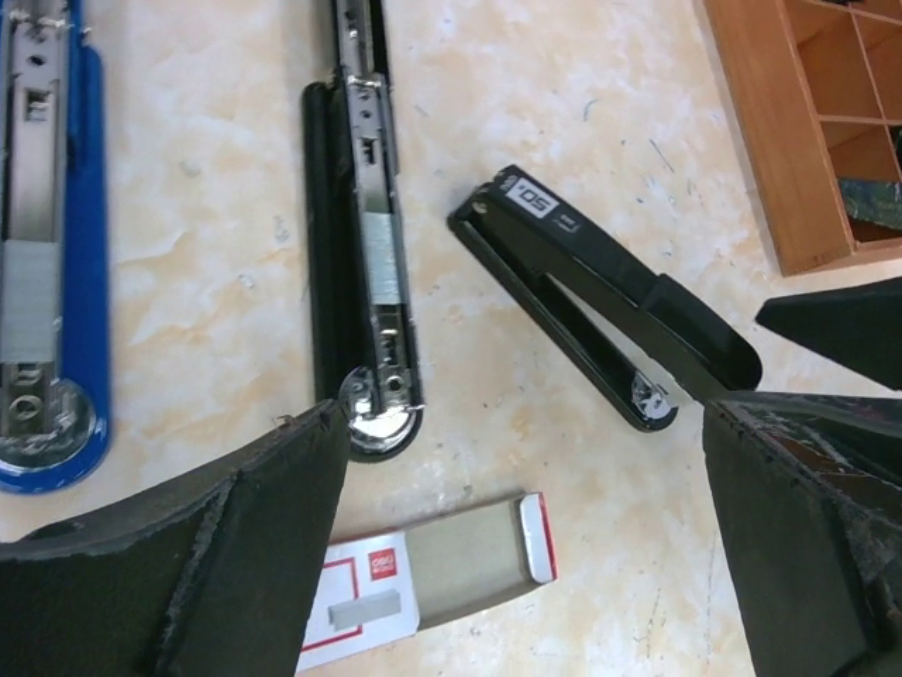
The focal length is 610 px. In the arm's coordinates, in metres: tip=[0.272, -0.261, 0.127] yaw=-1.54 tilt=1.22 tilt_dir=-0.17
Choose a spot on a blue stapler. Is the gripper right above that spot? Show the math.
Blue stapler: at (33, 254)
Going straight down, the gripper lands at: (391, 458)
Gap right in the image: about -0.120 m
Gap up in the image: about 0.050 m
Image right, in the arm's axes = (cos(yaw), sin(yaw)) = (cos(-1.54), sin(-1.54)) = (0.031, -1.000)
Image up, in the arm's axes = (-sin(yaw), cos(yaw)) = (1.000, 0.031)
Move = gap right * image right + gap up * image up = -0.120 * (0.031, -1.000) + 0.050 * (1.000, 0.031) = (0.046, 0.122) m
Goal = tip + move = (0.272, -0.261) + (0.046, 0.122) = (0.318, -0.139) m
Distance to move = sqrt(0.046^2 + 0.122^2) = 0.130 m
Lined up (within 0.02 m)? 0.130 >= 0.02, so no
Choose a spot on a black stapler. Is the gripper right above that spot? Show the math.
Black stapler: at (361, 240)
Going straight down, the gripper lands at: (391, 458)
Gap right in the image: about -0.025 m
Gap up in the image: about 0.077 m
Image right, in the arm's axes = (cos(yaw), sin(yaw)) = (cos(-1.54), sin(-1.54)) = (0.031, -1.000)
Image up, in the arm's axes = (-sin(yaw), cos(yaw)) = (1.000, 0.031)
Move = gap right * image right + gap up * image up = -0.025 * (0.031, -1.000) + 0.077 * (1.000, 0.031) = (0.076, 0.027) m
Goal = tip + move = (0.272, -0.261) + (0.076, 0.027) = (0.348, -0.234) m
Distance to move = sqrt(0.076^2 + 0.027^2) = 0.081 m
Lined up (within 0.02 m)? 0.081 >= 0.02, so no
